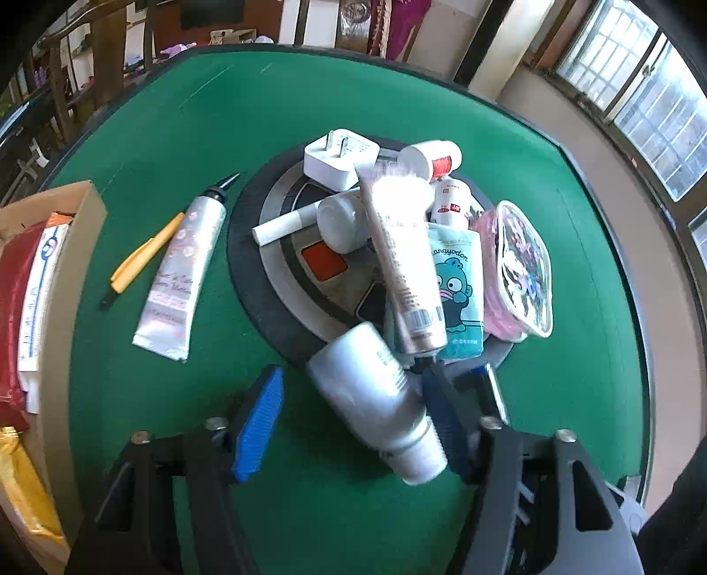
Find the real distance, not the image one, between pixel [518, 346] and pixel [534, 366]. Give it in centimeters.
Approximately 2.1 cm
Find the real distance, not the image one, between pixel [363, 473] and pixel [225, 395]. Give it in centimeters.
Approximately 8.2 cm
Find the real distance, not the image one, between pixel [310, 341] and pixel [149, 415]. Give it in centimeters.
Approximately 10.2 cm
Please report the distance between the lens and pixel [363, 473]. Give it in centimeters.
Approximately 12.1 cm
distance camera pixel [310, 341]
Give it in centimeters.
Approximately 14.1 cm
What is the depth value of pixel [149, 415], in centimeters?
Approximately 10.6 cm
